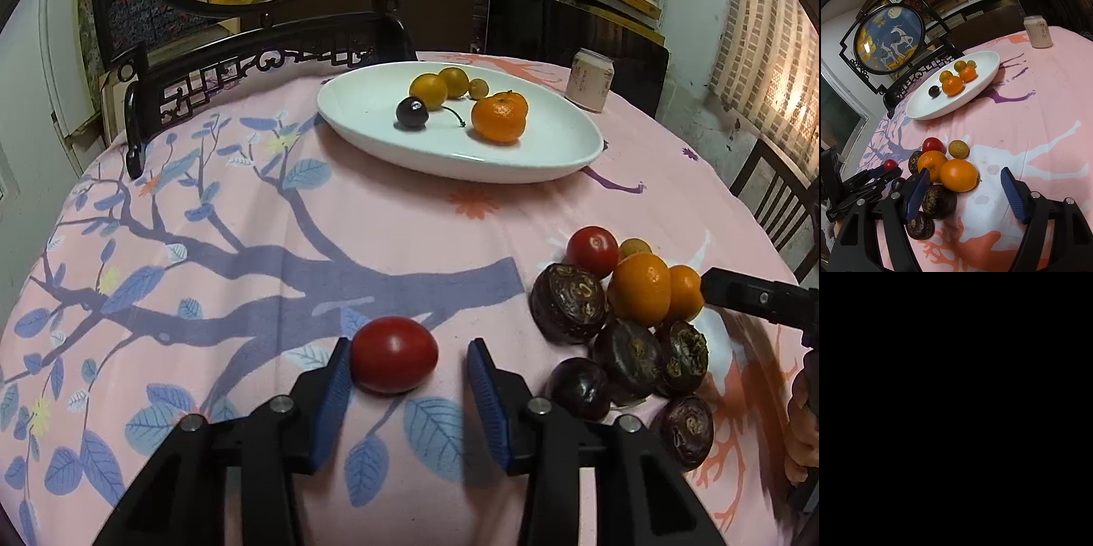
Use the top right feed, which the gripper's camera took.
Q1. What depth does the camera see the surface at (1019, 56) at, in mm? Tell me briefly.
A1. The surface at (1019, 56) sits about 238 millimeters away.

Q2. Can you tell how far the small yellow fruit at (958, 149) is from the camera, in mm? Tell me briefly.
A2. 155 millimeters.

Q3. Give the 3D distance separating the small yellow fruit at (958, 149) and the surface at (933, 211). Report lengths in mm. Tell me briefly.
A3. About 78 millimeters apart.

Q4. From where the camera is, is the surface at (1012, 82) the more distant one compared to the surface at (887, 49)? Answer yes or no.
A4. no

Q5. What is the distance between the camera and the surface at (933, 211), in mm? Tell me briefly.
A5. Its depth is about 117 millimeters.

